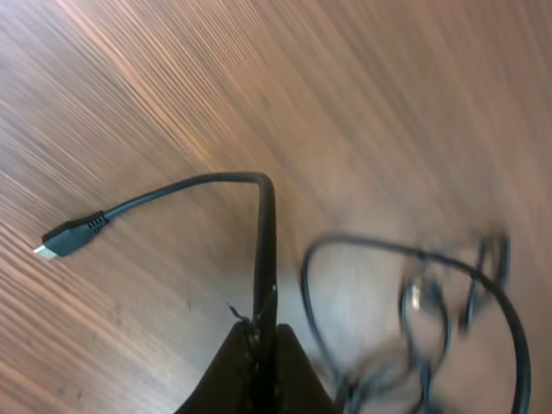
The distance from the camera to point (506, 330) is 46.7 centimetres.
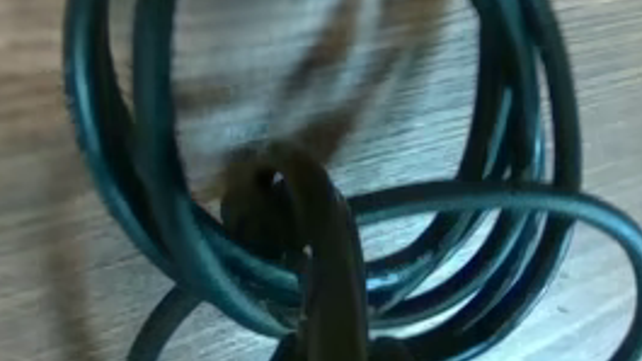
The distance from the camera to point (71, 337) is 15.9 centimetres.
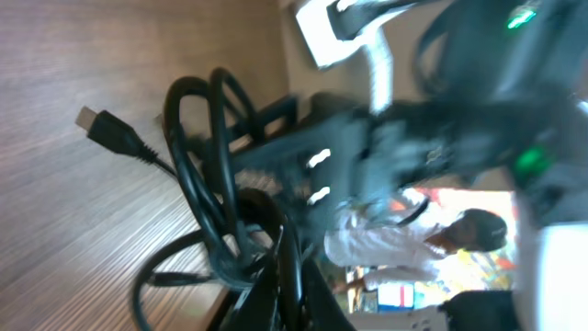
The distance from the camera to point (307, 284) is 7.3 centimetres.
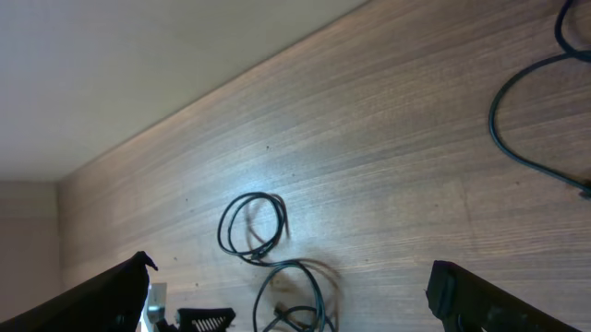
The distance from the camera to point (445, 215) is 38.2 centimetres.
